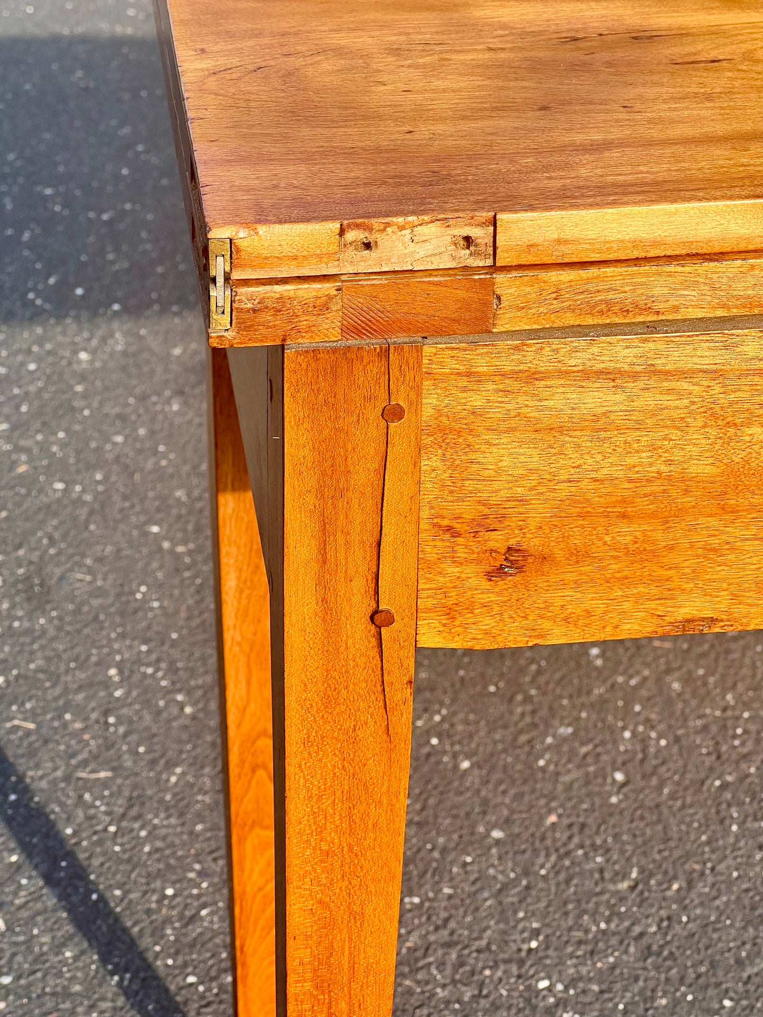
Edge to edge, how wide is the brass hinge plate at (220,285) in cm?
approximately 0.8cm
What would the brass hinge plate at (220,285) measure tip to tip in cm?
approximately 3.7cm
